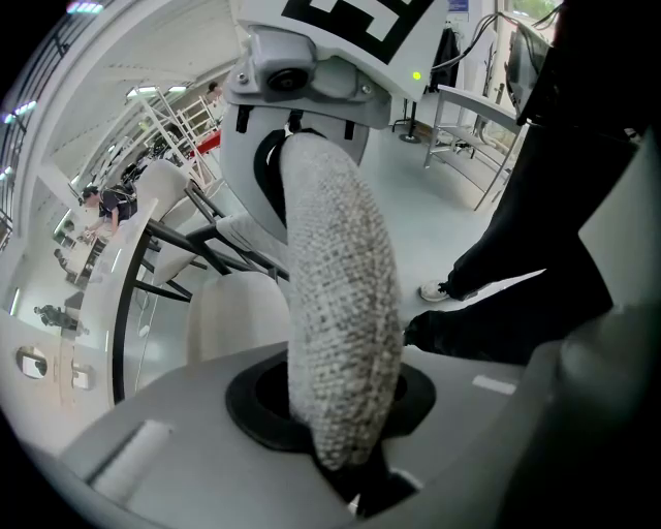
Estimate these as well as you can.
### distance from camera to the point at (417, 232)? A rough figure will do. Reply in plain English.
Maybe 100 centimeters.

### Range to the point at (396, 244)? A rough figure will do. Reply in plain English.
About 100 centimeters from the camera.

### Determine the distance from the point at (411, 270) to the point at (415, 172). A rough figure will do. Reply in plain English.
Somewhere around 109 centimeters.

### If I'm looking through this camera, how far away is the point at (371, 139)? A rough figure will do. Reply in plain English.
Looks like 175 centimeters.

